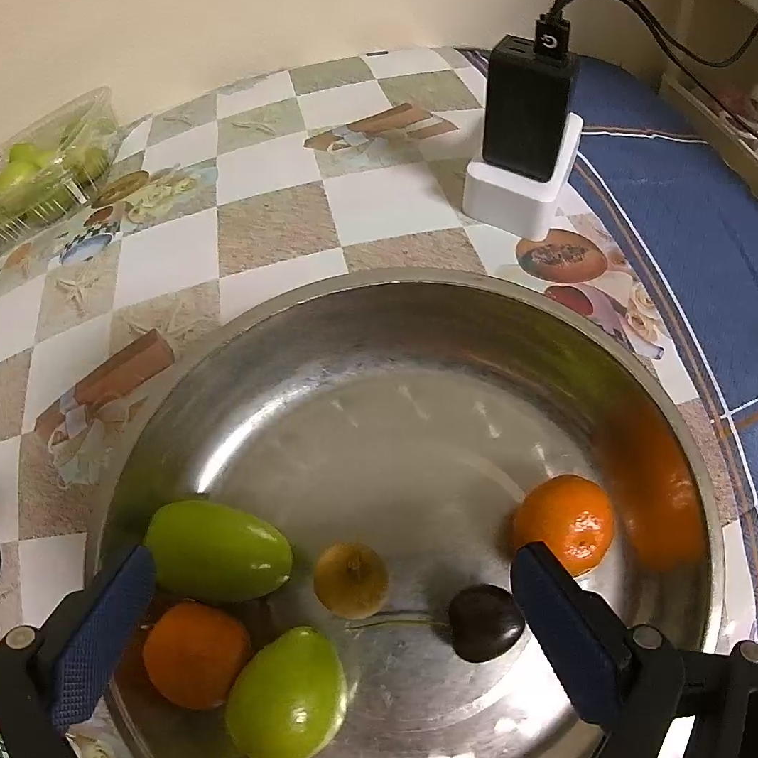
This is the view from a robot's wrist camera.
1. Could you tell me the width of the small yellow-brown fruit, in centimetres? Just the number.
2.5
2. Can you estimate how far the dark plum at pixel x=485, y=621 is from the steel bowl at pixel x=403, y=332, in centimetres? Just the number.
11.4
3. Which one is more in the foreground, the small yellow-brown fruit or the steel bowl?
small yellow-brown fruit
